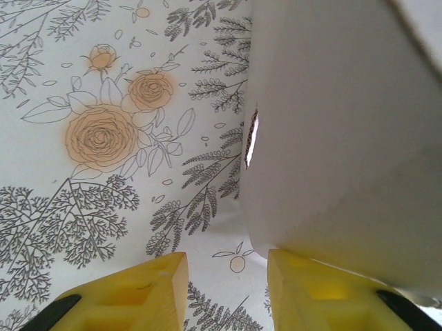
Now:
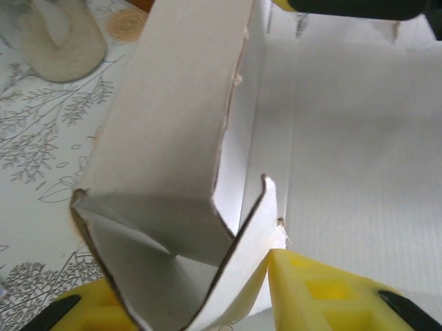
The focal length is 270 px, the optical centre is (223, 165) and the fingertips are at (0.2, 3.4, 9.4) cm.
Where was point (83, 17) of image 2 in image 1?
out of view
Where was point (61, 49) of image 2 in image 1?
out of view
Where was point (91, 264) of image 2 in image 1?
[89, 192]
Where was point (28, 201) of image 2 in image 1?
[9, 119]
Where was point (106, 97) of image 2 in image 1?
[101, 15]
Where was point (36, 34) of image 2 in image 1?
out of view
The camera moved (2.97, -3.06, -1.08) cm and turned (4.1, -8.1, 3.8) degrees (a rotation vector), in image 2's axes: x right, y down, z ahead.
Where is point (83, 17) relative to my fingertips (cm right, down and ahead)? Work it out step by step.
Match in image 1: out of view, so can't triangulate
Depth ≈ 19.1 cm
Right of the camera ≈ -10.1 cm
Down from the camera ≈ -10.7 cm
From the fingertips = (right, down, depth) - fingertips = (-10.1, -10.7, 19.1) - (0.2, 3.4, 9.4) = (-10.3, -14.1, 9.7) cm
Between the fingers? no
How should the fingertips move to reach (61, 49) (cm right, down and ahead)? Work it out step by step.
Match in image 1: out of view, so can't triangulate
Depth ≈ 19.1 cm
Right of the camera ≈ -11.6 cm
Down from the camera ≈ -8.4 cm
From the fingertips = (right, down, depth) - fingertips = (-11.6, -8.4, 19.1) - (0.2, 3.4, 9.4) = (-11.8, -11.8, 9.7) cm
Between the fingers? no
